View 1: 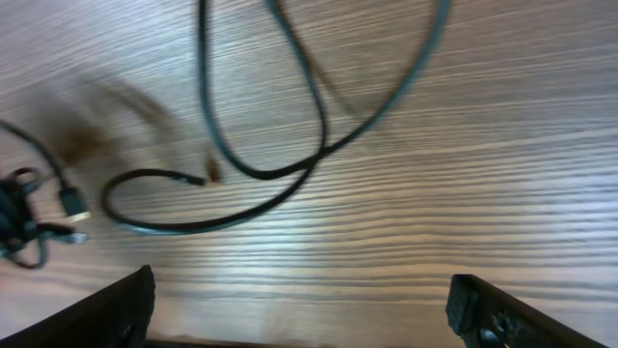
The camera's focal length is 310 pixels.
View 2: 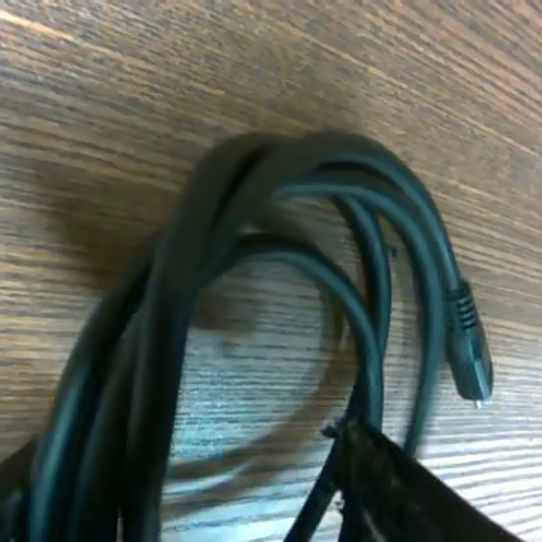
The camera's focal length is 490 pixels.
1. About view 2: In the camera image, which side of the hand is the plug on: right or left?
Right.
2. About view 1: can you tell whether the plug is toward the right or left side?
Left.
